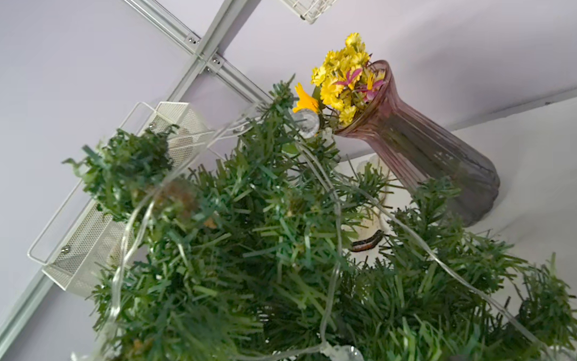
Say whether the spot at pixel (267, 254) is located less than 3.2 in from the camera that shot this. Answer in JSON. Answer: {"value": false}
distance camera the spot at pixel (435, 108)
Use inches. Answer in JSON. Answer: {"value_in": 24.0}
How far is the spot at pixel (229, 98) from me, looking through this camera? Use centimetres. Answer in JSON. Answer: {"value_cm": 82.9}
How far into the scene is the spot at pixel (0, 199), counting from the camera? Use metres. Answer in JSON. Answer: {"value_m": 0.633}
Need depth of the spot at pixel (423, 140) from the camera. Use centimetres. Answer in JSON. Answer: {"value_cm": 41.3}
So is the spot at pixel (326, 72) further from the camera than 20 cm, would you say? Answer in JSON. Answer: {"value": true}
